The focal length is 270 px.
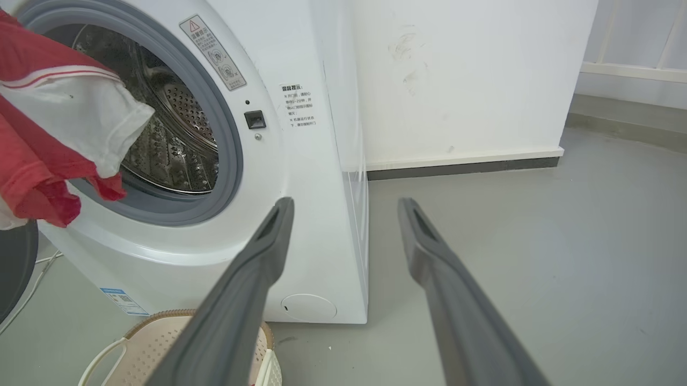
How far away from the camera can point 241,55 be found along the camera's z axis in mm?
286

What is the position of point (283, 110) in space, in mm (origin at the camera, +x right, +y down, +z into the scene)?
(-66, -89, 299)

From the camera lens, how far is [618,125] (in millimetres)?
1019

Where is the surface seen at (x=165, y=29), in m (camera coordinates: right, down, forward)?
(-0.190, -0.173, 0.279)

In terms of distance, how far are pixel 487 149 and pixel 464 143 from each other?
0.273 feet

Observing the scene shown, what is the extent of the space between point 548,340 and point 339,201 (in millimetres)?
503

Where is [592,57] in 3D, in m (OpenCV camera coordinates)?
(1.118, -0.589, 1.121)

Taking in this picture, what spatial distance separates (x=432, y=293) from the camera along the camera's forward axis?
7.8cm

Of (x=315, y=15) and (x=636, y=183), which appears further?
(x=636, y=183)

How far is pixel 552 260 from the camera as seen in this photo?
62.9 centimetres

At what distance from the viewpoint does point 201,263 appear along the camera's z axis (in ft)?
1.581

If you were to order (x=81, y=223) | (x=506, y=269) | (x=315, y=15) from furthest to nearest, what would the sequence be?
(x=506, y=269), (x=81, y=223), (x=315, y=15)

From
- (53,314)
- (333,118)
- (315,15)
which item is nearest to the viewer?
(315,15)

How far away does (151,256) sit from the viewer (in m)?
0.494

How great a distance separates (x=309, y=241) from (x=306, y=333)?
292mm

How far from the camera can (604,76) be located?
45.55 inches

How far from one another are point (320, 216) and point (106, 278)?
529mm

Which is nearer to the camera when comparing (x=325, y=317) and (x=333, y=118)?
(x=333, y=118)

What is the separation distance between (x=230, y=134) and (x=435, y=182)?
80.0 centimetres

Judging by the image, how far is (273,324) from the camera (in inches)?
24.01

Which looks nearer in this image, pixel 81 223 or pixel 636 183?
pixel 81 223

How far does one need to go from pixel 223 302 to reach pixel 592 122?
153.7cm

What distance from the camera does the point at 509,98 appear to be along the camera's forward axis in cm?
81.5
